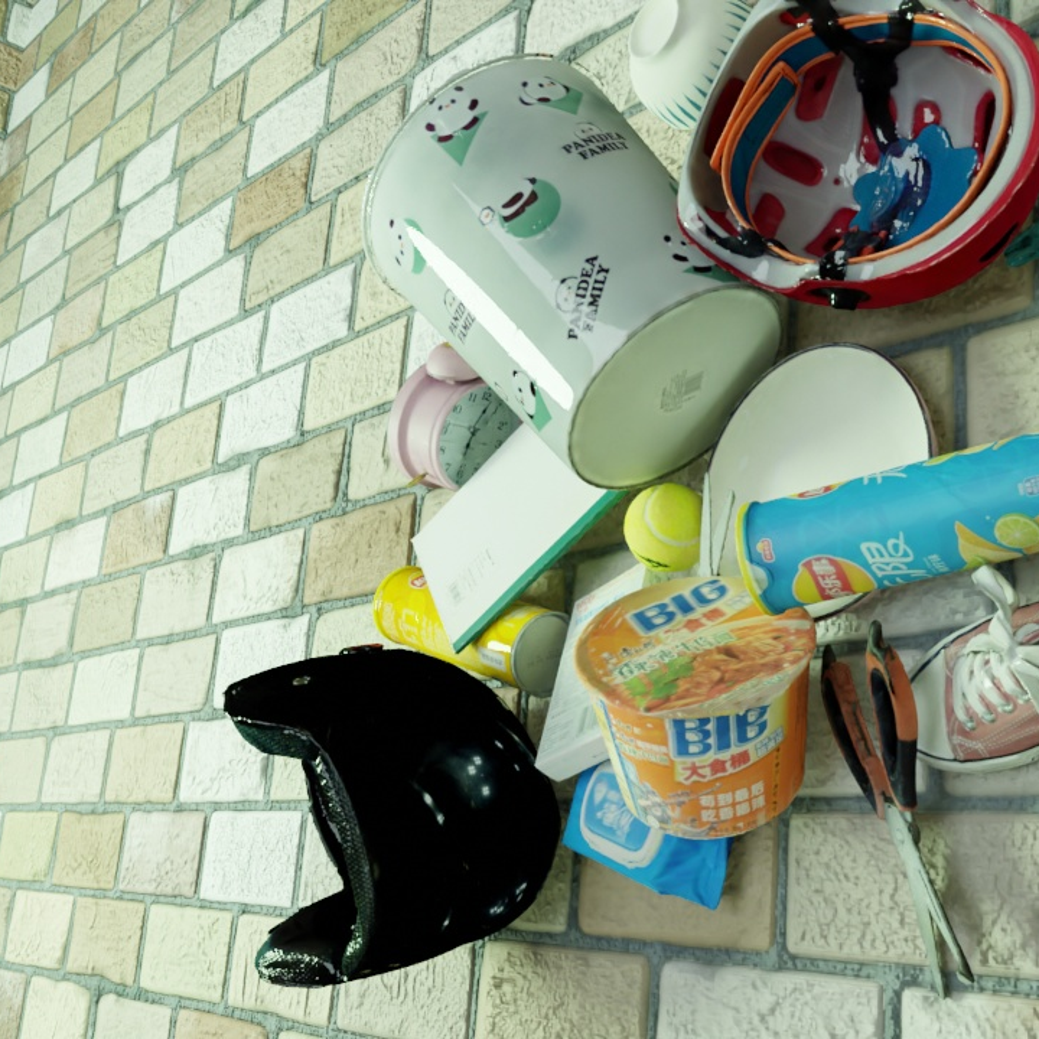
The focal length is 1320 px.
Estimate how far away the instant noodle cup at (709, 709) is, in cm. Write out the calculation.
Edges: (700, 577), (700, 839)
True size across the line of sight ≈ 16.6 cm
Apparent size = 839 - 577 = 262 px
Distance = focal length × true size / apparent size = 1320 × 16.6 / 262 = 83.6 cm
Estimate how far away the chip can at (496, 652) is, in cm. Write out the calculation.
Edges: (373, 599), (561, 658)
True size across the line of sight ≈ 16.4 cm
Apparent size = √((561 - 373)² + (658 - 599)²) = 197 px
Distance = focal length × true size / apparent size = 1320 × 16.4 / 197 = 109.9 cm
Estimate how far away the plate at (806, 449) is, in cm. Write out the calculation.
Edges: (695, 570), (931, 424)
True size across the line of sight ≈ 18.6 cm
Apparent size = √((931 - 695)² + (570 - 424)²) = 278 px
Distance = focal length × true size / apparent size = 1320 × 18.6 / 278 = 88.3 cm
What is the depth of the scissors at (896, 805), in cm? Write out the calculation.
Edges: (829, 647), (946, 997)
True size across the line of sight ≈ 21.8 cm
Apparent size = √((946 - 829)² + (997 - 647)²) = 369 px
Distance = focal length × true size / apparent size = 1320 × 21.8 / 369 = 78.0 cm
